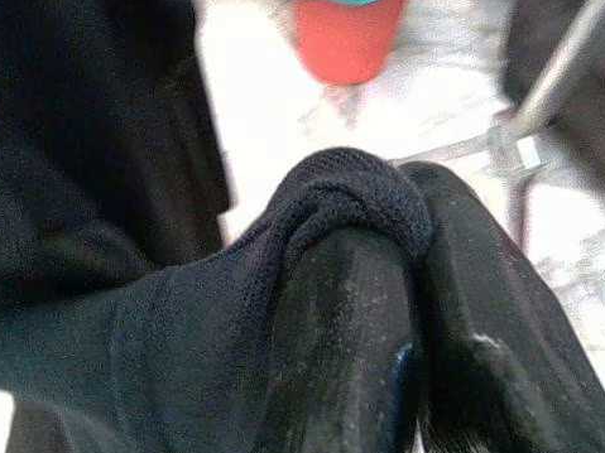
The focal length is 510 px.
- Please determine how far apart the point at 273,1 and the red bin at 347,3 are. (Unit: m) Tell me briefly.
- Best guess: 0.375m.
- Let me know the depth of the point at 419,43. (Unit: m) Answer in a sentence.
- The point at 419,43 sits about 1.065m away.
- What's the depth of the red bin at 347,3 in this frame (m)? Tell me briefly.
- 0.785m or so.
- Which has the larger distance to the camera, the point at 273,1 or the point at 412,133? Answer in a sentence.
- I think the point at 273,1.
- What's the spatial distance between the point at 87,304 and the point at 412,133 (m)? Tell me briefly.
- roughly 0.885m
